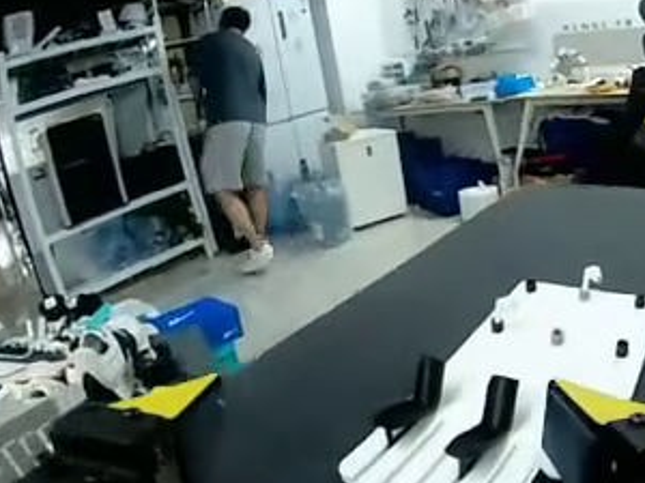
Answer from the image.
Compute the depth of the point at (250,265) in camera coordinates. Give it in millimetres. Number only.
2838
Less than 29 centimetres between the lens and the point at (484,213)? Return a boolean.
false
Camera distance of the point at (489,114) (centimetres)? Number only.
272.2
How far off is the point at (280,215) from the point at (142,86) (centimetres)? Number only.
150.4
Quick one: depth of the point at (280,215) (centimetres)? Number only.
332.5
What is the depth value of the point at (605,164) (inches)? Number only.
73.9
